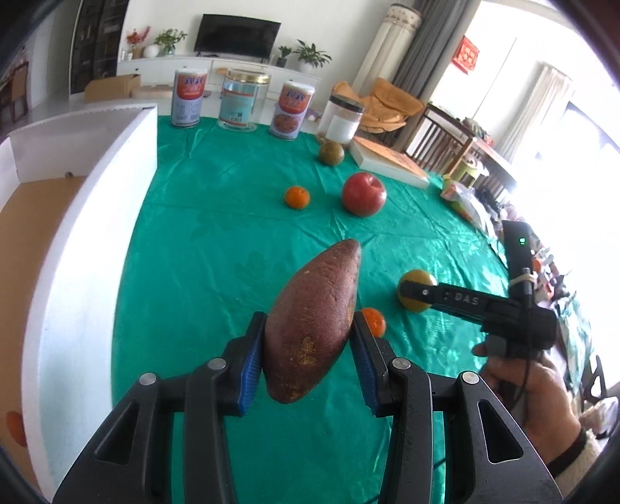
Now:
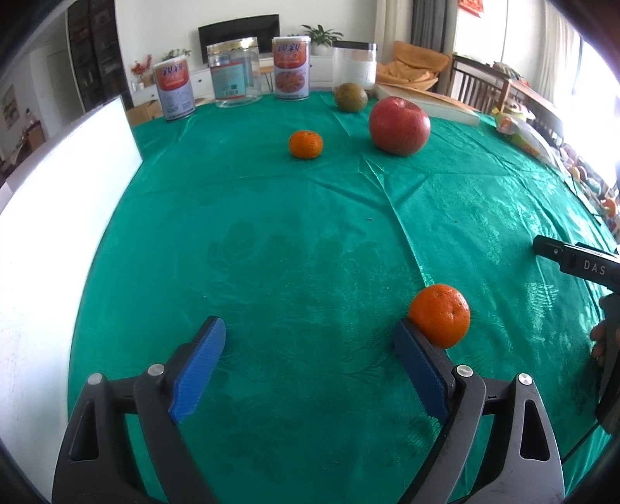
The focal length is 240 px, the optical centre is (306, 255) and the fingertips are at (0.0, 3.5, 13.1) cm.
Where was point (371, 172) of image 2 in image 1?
[337, 228]
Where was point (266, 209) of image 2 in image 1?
[271, 245]
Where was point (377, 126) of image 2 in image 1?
[349, 195]
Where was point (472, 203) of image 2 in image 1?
[401, 259]
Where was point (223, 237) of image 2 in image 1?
[244, 260]
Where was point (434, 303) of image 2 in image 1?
[367, 317]
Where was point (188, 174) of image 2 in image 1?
[206, 197]
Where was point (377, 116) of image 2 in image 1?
[351, 187]
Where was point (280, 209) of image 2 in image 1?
[280, 247]
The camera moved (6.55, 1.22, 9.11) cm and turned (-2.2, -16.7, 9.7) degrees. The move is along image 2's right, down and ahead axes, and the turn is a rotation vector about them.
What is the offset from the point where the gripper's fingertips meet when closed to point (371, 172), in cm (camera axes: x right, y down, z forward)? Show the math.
Match in image 1: (337, 228)
Lens distortion: too large to triangulate
Estimated depth: about 20.2 cm
Right of the camera: about 5.8 cm
Down from the camera: about -7.5 cm
From the fingertips = (right, down, depth) - fingertips = (5.8, -7.5, 20.2) - (0.0, 3.5, 13.1) = (5.8, -11.0, 7.1) cm
Would the fingertips close on that exact spot? no
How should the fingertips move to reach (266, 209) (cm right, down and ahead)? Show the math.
Match in image 1: (271, 245)
Lens distortion: small
With the camera's turn undone = (271, 245) rotated by (2.2, 16.7, -9.7) degrees = (339, 236)
Shift in x = 339 - 266 = 73 px
Pixels from centre = 339 - 306 = 33 px
Depth = (focal length * move right - pixels from centre * move ahead) / shift = (240 * 6.55 - 33 * 9.11) / 73 = (1572 - 300.63) / 73 = 1271.37 / 73 = 17.4 cm
Right of the camera = (x - centre x) * depth / focal length = (266 - 306) * 17.4 / 240 = -2.9 cm
Down from the camera = (y - centre y) * depth / focal length = (209 - 255) * 17.4 / 240 = -3.3 cm
From the fingertips = (right, down, depth) - fingertips = (-2.9, -3.3, 17.4) - (0.0, 3.5, 13.1) = (-2.9, -6.8, 4.3) cm
Would the fingertips close on that exact spot? no
